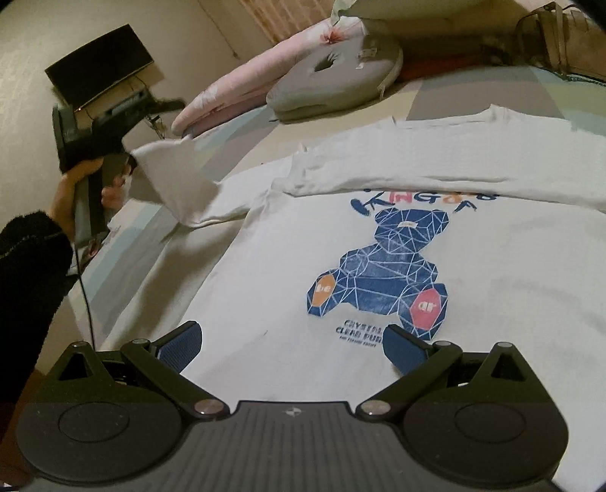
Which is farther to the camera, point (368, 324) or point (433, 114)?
point (433, 114)

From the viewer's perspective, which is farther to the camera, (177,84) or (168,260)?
(177,84)

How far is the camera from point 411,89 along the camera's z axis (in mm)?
427

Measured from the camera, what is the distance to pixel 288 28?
1914 mm

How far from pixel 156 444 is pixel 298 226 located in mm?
266

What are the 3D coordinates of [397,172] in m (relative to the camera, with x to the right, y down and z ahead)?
(0.108, -0.090, 0.266)

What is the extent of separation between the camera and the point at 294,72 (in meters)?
0.58

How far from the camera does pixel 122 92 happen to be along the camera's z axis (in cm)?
144.8

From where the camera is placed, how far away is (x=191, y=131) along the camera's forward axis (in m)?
1.25

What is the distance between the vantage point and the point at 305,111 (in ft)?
1.77

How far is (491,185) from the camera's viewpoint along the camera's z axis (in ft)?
0.62

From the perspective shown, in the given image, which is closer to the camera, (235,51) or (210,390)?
(210,390)

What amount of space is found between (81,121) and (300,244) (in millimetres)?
1904

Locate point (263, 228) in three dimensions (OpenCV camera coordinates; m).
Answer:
(-0.034, -0.037, 0.328)

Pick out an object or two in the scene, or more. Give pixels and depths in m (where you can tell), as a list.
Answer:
- pink bolster (235, 95): 0.932 m
- grey ring cushion (303, 95)
- dark television (102, 75): 1.241 m
- white T-shirt (492, 303): 0.140 m
- black knitted cuff (26, 272)

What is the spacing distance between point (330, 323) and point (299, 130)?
0.45 metres

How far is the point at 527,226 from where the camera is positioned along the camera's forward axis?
5.95 inches

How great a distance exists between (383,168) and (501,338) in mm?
215
